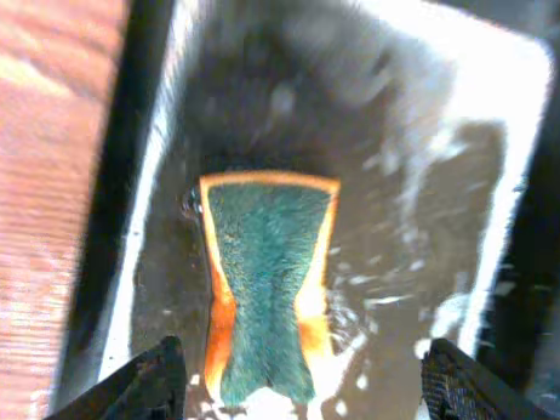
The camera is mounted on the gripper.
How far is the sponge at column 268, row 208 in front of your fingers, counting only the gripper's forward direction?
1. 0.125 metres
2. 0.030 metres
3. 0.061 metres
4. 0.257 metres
3
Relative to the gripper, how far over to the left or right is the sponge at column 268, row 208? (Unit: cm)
left by 1.3 centimetres
